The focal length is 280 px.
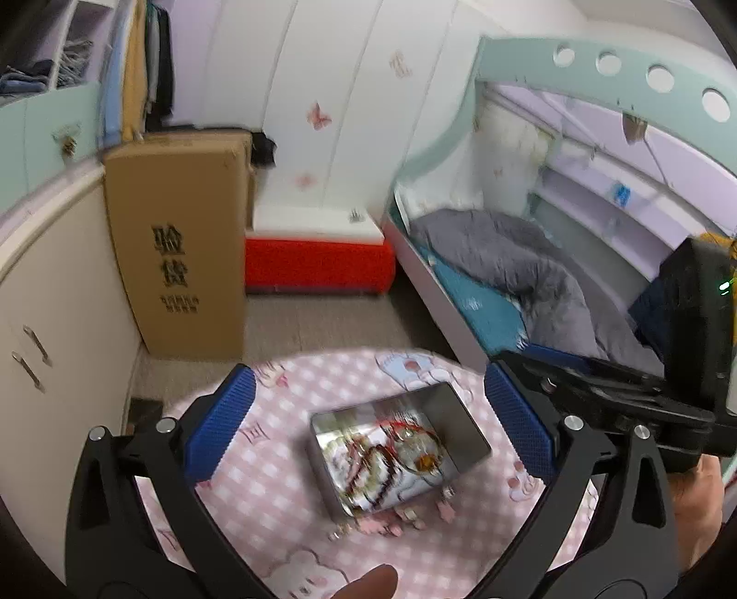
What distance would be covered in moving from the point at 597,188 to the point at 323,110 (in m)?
1.711

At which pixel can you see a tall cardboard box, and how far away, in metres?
(180, 254), 0.716 metres

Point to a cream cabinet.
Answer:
(60, 323)

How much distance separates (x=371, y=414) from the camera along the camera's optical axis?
251 mm

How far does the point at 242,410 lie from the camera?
95mm

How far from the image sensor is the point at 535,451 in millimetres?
64

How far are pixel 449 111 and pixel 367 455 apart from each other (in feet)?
5.384

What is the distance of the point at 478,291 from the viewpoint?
1119 millimetres

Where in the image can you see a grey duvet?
[507, 263]

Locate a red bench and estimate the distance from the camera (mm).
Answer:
(318, 267), 1327 mm

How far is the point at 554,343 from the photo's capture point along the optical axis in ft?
2.510

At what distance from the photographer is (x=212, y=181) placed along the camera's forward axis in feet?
2.056

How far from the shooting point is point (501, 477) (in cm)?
24.5

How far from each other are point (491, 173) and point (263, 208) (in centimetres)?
141.7

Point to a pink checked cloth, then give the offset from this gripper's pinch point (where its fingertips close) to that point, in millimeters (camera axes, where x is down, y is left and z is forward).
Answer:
[277, 498], offset (155, 83, 60)

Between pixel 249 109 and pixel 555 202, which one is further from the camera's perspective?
pixel 555 202

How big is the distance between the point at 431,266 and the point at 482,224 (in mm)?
439

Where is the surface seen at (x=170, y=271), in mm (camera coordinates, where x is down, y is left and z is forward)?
(-42, 628, 735)

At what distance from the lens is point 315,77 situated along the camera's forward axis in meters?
1.070

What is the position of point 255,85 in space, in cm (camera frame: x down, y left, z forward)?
(-92.2, 53.3, 100.1)

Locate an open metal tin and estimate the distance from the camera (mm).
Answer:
[461, 422], 247 mm

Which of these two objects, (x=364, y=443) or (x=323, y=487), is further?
(x=364, y=443)

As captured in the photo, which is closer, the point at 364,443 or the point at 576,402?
the point at 576,402
